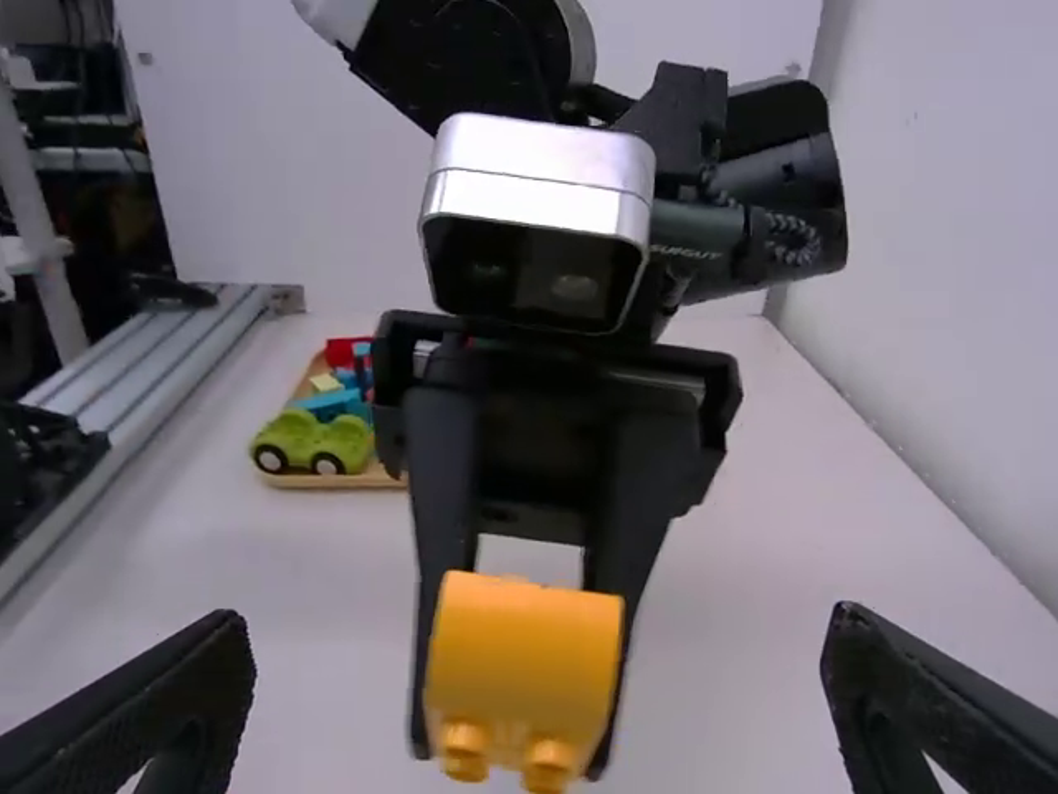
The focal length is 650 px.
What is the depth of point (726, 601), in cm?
43.1
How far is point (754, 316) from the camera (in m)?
0.89
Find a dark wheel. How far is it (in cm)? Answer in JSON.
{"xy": [270, 459], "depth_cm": 51.8}
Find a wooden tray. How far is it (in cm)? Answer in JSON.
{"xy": [314, 371], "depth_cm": 68.6}
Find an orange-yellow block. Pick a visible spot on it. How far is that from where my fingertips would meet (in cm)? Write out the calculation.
Where the fingertips would meet: at (535, 642), depth ~ 9.5 cm
Orange-yellow block: at (523, 660), depth ~ 11.1 cm
Forward = object depth - fingertip depth = 11.1 - 9.5 = 1.6 cm
Right of the fingertips ~ -0.2 cm
Down from the fingertips ~ 0.9 cm
Total distance = sqrt(forward**2 + right**2 + down**2) = sqrt(1.6**2 + (-0.2)**2 + 0.9**2) = 1.8 cm
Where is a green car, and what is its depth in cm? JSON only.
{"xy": [295, 439], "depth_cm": 52.8}
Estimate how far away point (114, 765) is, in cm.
6.6
